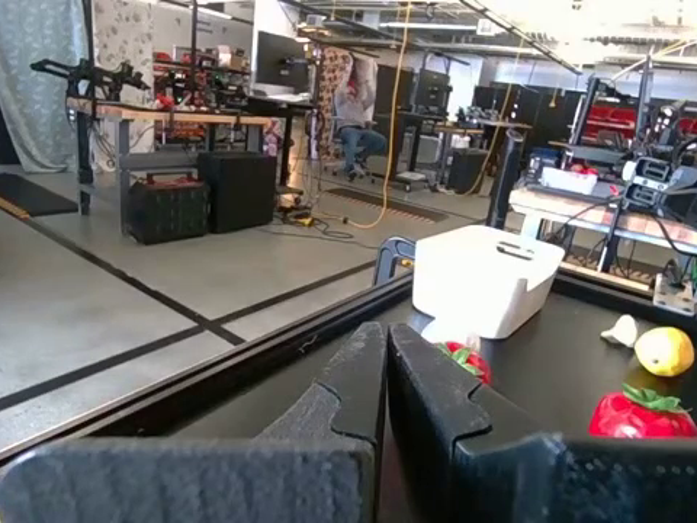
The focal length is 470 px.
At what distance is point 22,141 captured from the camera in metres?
4.13

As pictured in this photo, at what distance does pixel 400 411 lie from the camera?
88mm

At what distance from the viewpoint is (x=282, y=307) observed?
2.56m

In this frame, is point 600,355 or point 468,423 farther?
point 600,355

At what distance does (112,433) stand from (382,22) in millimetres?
5499

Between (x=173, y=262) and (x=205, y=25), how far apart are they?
2.65m

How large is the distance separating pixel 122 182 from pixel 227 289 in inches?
51.49

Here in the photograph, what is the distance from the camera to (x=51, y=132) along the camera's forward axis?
4250 millimetres

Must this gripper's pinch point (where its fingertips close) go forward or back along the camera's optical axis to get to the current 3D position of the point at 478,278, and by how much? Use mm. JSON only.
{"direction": "forward", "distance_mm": 421}

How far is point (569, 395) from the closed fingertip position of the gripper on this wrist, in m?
0.41

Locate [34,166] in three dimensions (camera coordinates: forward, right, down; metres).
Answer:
(4.266, -2.888, -0.874)

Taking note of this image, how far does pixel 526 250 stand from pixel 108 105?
2.98 meters

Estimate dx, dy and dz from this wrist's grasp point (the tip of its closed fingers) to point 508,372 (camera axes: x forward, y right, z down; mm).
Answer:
(364, 152, 92)

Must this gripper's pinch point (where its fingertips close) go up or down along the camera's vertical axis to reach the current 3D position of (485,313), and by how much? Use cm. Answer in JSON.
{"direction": "down", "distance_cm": 3.8}

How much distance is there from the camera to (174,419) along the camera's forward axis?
0.35 meters

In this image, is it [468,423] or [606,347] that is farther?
[606,347]

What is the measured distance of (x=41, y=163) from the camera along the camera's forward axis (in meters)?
4.27

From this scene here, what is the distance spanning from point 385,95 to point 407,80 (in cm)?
28.7

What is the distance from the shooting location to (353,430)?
0.197ft

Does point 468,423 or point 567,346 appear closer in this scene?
point 468,423

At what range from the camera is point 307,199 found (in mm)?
4757

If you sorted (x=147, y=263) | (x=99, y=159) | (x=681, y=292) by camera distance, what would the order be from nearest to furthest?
(x=681, y=292)
(x=147, y=263)
(x=99, y=159)

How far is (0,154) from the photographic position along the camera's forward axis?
4150mm

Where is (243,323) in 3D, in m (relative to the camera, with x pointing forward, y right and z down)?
(2.322, -0.521, 0.305)

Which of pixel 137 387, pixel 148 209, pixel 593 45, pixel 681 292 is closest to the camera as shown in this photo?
pixel 681 292

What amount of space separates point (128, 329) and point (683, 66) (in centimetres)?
518.7

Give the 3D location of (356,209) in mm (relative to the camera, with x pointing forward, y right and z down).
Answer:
(4871, 80, -532)
